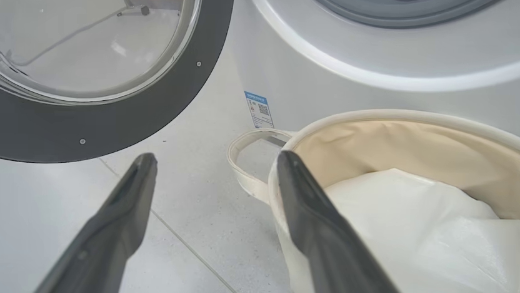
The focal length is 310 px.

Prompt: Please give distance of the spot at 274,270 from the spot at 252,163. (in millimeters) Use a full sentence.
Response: Between the spot at 274,270 and the spot at 252,163, the distance is 257 mm.

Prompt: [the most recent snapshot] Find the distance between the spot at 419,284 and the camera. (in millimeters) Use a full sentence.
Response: The range from the camera to the spot at 419,284 is 376 mm.

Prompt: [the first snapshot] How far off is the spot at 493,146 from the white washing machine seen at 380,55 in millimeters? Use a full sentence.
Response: Between the white washing machine seen at 380,55 and the spot at 493,146, the distance is 168 mm.

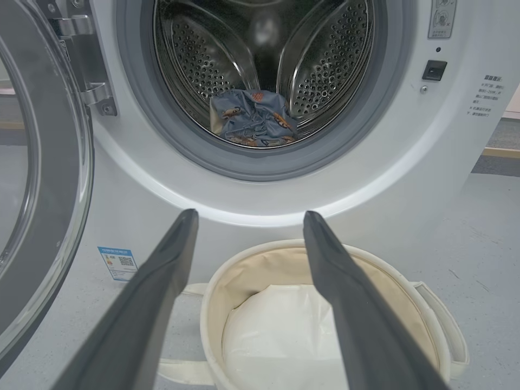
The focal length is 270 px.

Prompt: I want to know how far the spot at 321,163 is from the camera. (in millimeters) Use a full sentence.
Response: The z-distance from the camera to the spot at 321,163 is 382 mm.

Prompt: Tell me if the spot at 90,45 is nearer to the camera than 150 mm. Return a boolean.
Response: False

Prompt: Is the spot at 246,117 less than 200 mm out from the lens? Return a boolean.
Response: False

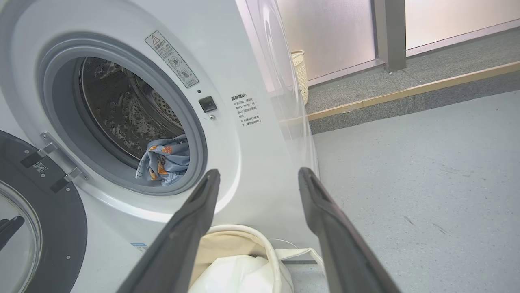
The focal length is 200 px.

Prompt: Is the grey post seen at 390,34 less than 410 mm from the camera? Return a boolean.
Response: False

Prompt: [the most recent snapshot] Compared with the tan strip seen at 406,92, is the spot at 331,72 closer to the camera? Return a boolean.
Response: False

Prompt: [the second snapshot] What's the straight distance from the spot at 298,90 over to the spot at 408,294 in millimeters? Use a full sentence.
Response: A straight line from the spot at 298,90 to the spot at 408,294 would be 506 mm long.

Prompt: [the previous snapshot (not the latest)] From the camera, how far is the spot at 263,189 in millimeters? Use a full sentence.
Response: The camera sees the spot at 263,189 at a depth of 425 mm.

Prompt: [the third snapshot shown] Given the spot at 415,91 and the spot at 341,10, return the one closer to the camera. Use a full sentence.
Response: Of the two, the spot at 415,91 and the spot at 341,10, the one nearest the camera is the spot at 415,91.

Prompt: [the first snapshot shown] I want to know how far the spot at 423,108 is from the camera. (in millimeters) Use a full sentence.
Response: In camera coordinates, the spot at 423,108 has a depth of 430 mm.

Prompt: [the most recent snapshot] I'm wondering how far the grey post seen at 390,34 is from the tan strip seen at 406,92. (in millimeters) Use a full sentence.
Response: The segment joining the tan strip seen at 406,92 and the grey post seen at 390,34 has a length of 301 mm.

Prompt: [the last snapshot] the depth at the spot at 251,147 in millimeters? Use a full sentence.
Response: From the lens, the spot at 251,147 is about 325 mm away.

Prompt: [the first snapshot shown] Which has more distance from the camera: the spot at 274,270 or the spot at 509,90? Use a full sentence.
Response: Of the spot at 509,90 and the spot at 274,270, the one farther from the camera is the spot at 274,270.

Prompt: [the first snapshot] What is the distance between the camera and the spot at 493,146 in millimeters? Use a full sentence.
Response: The camera is separated from the spot at 493,146 by 385 mm.

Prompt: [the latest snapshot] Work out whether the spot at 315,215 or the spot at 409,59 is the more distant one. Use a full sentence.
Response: Seen from the camera, of the spot at 315,215 and the spot at 409,59 the further one is the spot at 409,59.

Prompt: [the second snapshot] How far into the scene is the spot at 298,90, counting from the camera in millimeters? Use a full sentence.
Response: Measured from the camera, the spot at 298,90 is 663 mm away.

